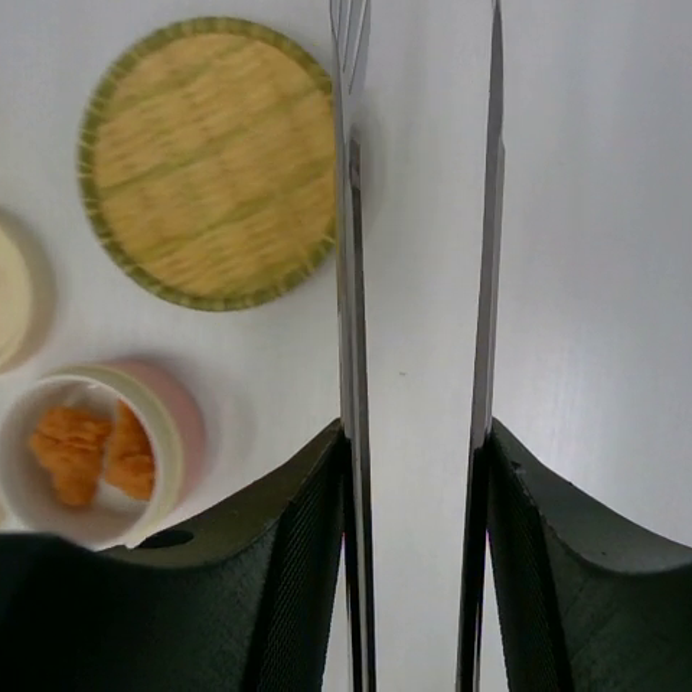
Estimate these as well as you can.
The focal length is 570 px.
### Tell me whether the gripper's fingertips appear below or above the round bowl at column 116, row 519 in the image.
above

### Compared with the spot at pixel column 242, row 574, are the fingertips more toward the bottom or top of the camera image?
top

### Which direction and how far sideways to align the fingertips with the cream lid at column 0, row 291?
left: 28.1 centimetres

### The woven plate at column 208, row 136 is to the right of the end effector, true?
no

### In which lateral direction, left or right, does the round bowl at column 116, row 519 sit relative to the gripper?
left

